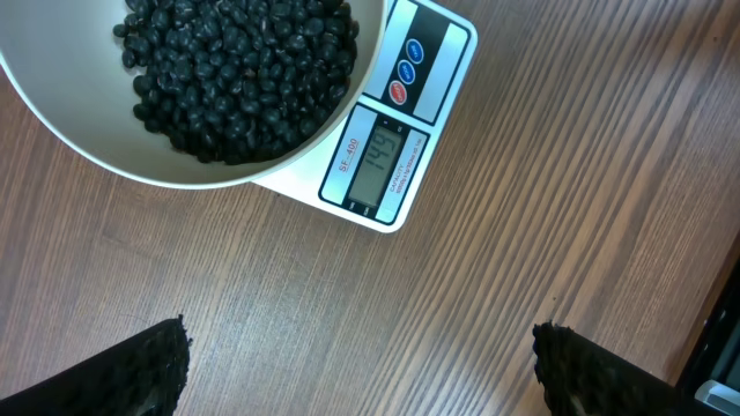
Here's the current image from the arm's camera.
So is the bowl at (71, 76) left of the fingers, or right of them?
left

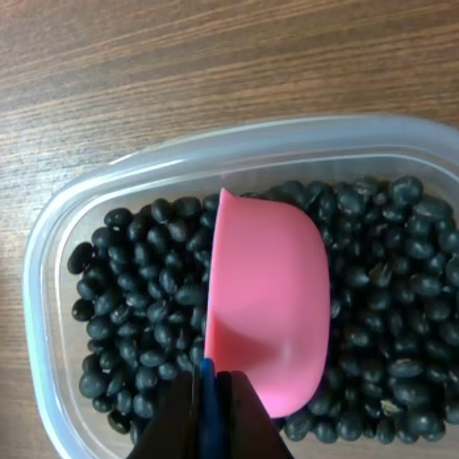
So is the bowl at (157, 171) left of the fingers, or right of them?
left

